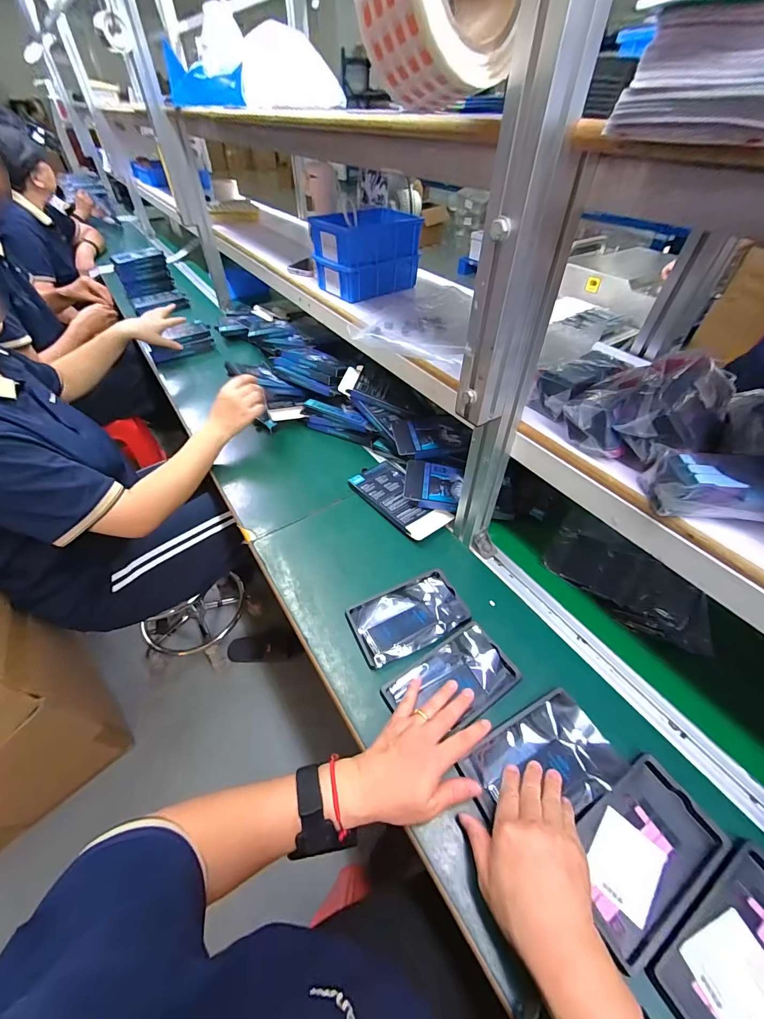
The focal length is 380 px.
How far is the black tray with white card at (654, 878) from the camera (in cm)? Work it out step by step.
Endpoints: (730, 841), (615, 962)
True span: about 16.4 cm
Span in pixels = sqrt((730 - 615)^2 + (962 - 841)^2) = 167 px
Distance = focal length * true span / span in pixels = 380 * 16.4 / 167 = 37.3 cm
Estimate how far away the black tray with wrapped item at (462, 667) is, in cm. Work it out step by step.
Endpoints: (391, 709), (487, 635)
True span: about 15.2 cm
Span in pixels = sqrt((487 - 391)^2 + (709 - 635)^2) = 121 px
Distance = focal length * true span / span in pixels = 380 * 15.2 / 121 = 47.7 cm
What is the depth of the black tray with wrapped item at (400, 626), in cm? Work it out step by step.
Endpoints: (358, 642), (458, 595)
True span: about 15.8 cm
Span in pixels = sqrt((458 - 358)^2 + (642 - 595)^2) = 110 px
Distance = focal length * true span / span in pixels = 380 * 15.8 / 110 = 54.6 cm
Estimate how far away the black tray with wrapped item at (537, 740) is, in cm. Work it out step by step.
Endpoints: (487, 822), (598, 729)
True span: about 15.8 cm
Span in pixels = sqrt((598 - 487)^2 + (822 - 729)^2) = 145 px
Distance = focal length * true span / span in pixels = 380 * 15.8 / 145 = 41.4 cm
